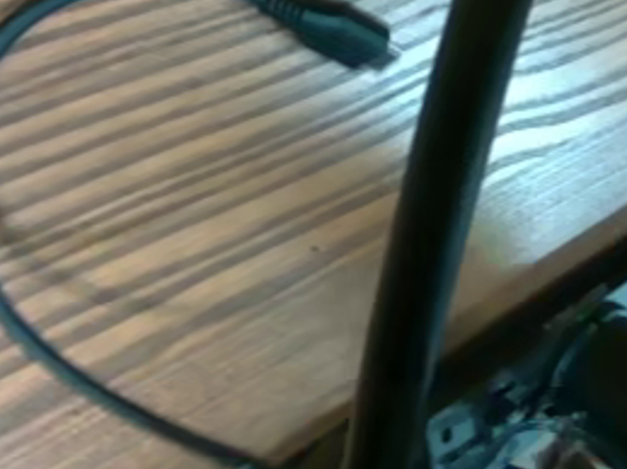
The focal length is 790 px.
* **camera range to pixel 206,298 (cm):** 29
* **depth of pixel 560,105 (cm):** 34
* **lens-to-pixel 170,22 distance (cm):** 24
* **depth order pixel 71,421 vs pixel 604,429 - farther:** pixel 604,429
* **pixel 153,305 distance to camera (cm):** 28
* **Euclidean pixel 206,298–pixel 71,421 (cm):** 6
